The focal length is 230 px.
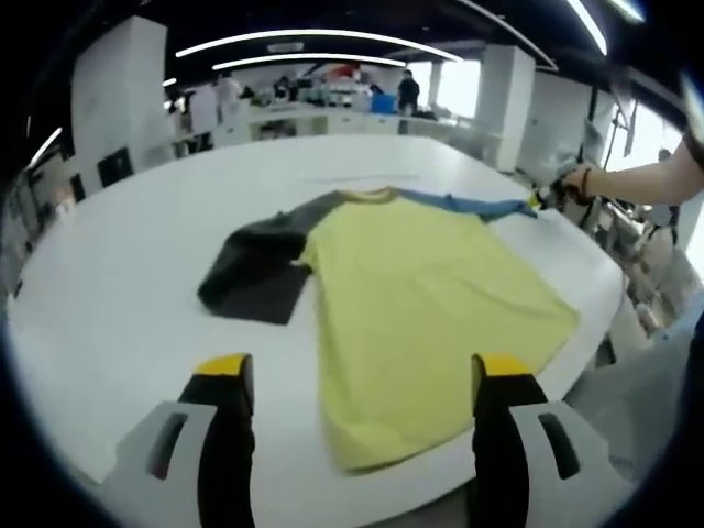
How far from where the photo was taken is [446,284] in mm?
280

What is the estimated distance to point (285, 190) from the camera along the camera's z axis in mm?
461

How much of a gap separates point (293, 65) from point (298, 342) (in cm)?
631.2

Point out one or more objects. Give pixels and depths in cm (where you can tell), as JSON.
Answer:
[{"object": "yellow T-shirt", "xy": [424, 318], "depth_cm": 23.9}, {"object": "white bench", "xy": [110, 318]}]

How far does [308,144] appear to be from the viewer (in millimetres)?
794

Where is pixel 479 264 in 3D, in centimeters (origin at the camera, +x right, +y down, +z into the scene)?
(17.3, 0.6, 31.3)

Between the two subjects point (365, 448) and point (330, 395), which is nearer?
point (365, 448)

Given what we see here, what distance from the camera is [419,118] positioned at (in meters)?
2.261

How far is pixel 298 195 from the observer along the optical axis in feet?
1.463

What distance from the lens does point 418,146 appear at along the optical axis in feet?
2.931

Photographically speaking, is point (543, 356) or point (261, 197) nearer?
point (543, 356)

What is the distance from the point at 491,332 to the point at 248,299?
0.274 metres

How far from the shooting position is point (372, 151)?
0.750 metres

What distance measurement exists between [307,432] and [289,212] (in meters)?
0.319

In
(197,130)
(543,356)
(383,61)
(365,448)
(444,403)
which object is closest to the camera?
(365,448)

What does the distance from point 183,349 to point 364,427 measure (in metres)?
0.196

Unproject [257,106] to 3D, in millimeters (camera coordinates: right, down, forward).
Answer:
(-2136, -3208, 3752)

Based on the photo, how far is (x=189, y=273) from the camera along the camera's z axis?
0.263 meters
